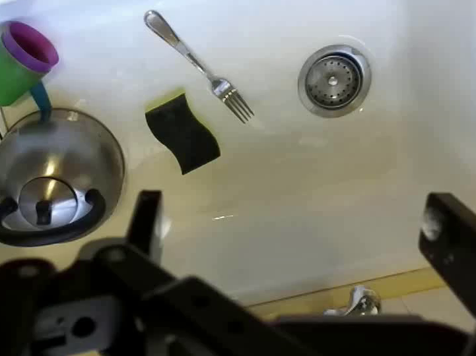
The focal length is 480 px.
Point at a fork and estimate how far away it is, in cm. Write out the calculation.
Position in the image: (189, 56)
Endpoints: (145, 12), (251, 117)
Span in the image = √((251 − 145)² + (117 − 12)²) = 149 px
Real span ≈ 21.9 cm
Distance from the camera = focal length × real span ÷ span in the image = 480 × 21.9 ÷ 149 = 70.6 cm
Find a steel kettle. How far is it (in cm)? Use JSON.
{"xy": [57, 145], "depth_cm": 65.1}
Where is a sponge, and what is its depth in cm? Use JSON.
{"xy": [185, 133], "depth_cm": 73.3}
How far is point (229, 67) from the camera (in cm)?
71.6
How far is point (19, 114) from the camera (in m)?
0.728
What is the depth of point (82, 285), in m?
0.112
